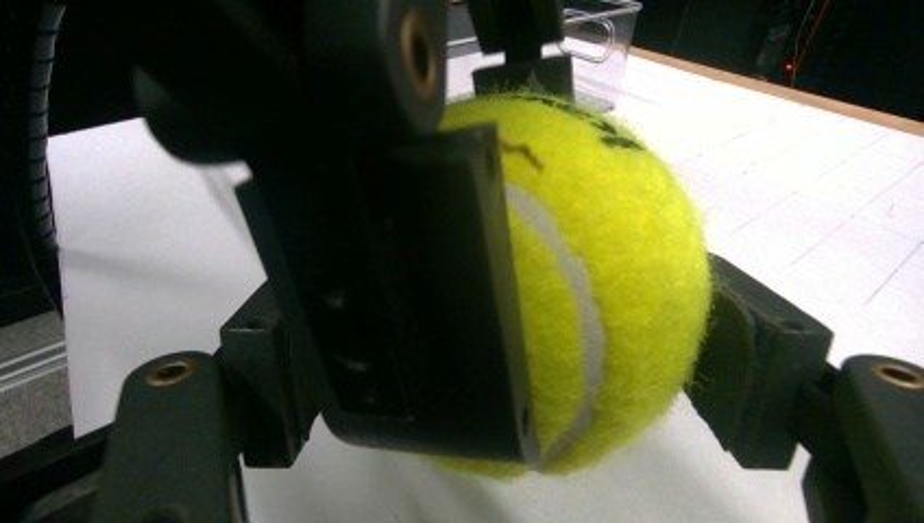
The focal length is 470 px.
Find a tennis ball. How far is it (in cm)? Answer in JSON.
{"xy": [611, 258], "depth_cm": 5.0}
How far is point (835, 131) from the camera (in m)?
0.331
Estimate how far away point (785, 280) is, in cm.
20.7
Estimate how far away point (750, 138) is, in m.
0.322
